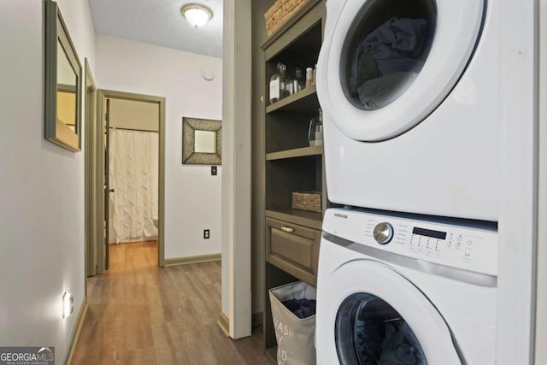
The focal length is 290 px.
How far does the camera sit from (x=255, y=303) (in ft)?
6.86

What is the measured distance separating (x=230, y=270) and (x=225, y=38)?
1651mm

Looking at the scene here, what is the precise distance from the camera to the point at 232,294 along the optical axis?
6.28 ft

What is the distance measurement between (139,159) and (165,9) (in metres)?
2.67

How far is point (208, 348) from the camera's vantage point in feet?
5.91

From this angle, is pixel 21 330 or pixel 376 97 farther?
pixel 21 330

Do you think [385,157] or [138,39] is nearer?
[385,157]

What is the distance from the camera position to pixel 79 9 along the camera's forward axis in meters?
2.15

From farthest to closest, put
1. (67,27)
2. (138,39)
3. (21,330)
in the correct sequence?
(138,39), (67,27), (21,330)

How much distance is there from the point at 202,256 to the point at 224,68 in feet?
8.09

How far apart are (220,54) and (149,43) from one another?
85 cm

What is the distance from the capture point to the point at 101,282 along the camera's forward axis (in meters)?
2.92

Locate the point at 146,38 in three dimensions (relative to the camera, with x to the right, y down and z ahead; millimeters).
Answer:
(-1428, -1625, 3264)

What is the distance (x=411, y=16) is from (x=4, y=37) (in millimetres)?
1168

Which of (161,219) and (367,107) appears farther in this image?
(161,219)

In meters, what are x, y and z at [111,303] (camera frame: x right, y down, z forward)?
(-1.35, 1.01, 2.43)

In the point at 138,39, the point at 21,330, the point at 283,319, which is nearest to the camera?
the point at 21,330

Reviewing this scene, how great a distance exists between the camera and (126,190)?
4.70 meters

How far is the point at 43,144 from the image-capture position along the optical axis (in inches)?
49.8

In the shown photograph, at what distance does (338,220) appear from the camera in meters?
0.91

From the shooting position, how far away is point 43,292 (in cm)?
125

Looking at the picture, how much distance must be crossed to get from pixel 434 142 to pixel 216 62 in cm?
364

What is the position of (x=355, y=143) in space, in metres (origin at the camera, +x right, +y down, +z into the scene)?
(0.24, -0.12, 0.86)
